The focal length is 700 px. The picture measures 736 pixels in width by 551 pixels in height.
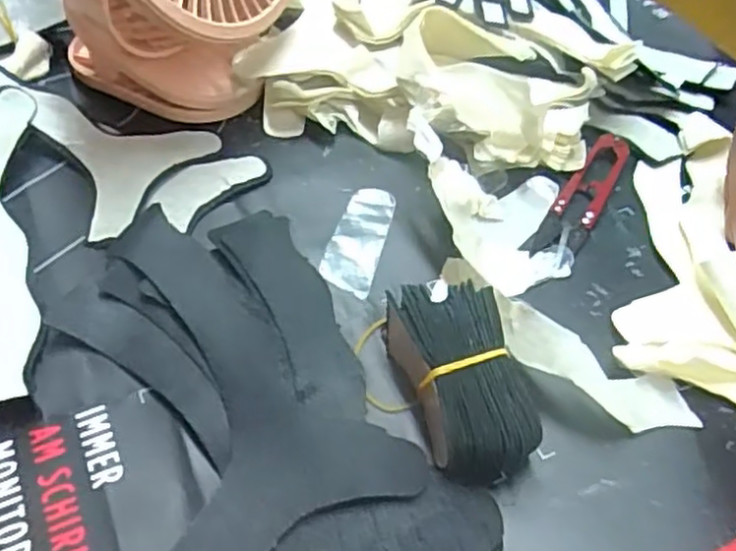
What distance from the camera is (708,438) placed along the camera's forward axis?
0.29 meters

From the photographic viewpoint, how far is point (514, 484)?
283 millimetres

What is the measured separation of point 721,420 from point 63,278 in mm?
304

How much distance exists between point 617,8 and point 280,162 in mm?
282

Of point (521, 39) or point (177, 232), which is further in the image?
point (521, 39)

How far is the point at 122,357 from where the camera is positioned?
0.31 metres

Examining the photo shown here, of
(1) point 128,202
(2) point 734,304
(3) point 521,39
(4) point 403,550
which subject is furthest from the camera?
(3) point 521,39

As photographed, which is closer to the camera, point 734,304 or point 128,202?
point 734,304

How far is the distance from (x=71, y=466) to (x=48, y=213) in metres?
0.15

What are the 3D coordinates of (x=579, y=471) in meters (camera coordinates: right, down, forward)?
(0.086, 0.080, 0.286)

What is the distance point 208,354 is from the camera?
307mm

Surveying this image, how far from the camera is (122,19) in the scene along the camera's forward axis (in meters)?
0.34

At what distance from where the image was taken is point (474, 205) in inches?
13.84

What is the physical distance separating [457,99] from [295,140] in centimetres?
9.8

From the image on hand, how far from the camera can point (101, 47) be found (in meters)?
0.39

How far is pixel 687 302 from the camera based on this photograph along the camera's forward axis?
328mm

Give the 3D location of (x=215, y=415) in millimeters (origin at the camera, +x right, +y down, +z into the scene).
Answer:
(-63, 58, 290)

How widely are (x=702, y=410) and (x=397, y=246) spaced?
15.8 centimetres

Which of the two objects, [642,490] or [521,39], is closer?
[642,490]

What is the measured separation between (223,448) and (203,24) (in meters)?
0.20

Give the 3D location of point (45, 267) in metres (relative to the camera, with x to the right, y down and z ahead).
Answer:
(-0.157, -0.004, 0.340)

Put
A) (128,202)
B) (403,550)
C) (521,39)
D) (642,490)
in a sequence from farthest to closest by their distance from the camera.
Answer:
1. (521,39)
2. (128,202)
3. (642,490)
4. (403,550)

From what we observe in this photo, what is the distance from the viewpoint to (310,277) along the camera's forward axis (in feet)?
1.11
